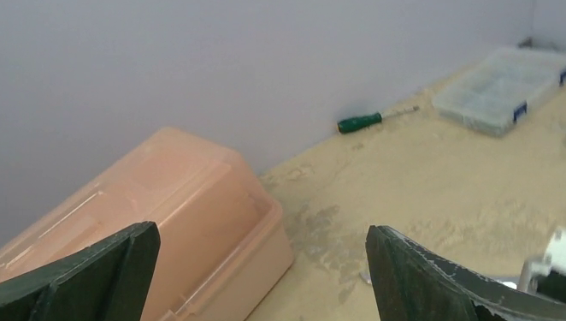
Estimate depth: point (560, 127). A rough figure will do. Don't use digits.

Fifty-six centimetres.

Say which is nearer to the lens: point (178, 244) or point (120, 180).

Point (178, 244).

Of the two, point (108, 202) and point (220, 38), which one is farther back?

Point (220, 38).

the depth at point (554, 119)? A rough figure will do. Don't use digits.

Fifty-seven centimetres.

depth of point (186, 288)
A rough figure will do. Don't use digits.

Thirty-nine centimetres.

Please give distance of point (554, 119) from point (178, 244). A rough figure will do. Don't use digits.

Fifty-nine centimetres.

